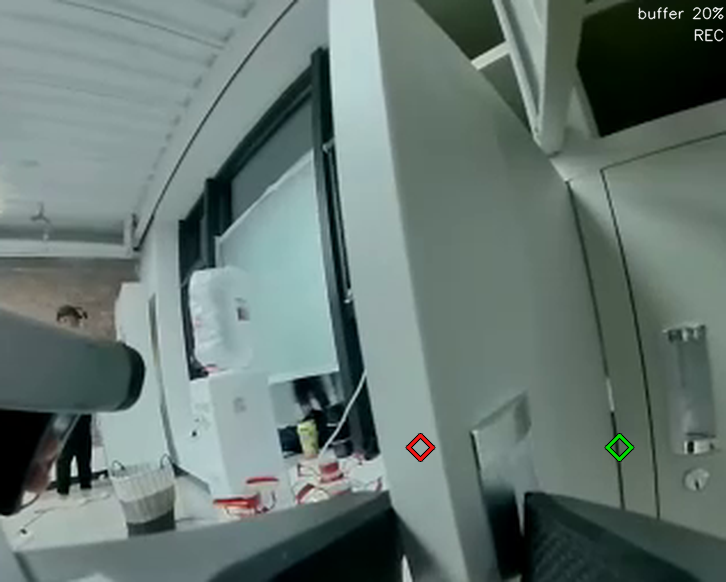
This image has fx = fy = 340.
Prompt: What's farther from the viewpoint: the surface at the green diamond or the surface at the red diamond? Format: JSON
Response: {"value": "surface at the green diamond"}

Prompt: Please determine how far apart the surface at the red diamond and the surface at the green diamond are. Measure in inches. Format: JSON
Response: {"value_in": 10.2}

